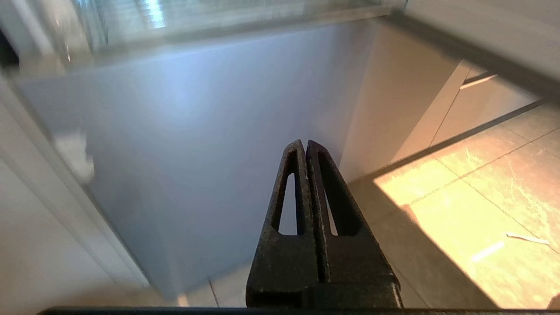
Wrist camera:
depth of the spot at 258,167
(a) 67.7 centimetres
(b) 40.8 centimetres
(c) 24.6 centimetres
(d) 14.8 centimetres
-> a
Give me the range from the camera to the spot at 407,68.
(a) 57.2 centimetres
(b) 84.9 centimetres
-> b
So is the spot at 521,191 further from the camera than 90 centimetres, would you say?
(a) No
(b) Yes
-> b
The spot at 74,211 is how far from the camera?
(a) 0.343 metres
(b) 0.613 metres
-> b
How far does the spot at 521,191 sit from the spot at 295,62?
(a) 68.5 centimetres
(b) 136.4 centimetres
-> b
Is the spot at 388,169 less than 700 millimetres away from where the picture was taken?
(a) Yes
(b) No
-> b
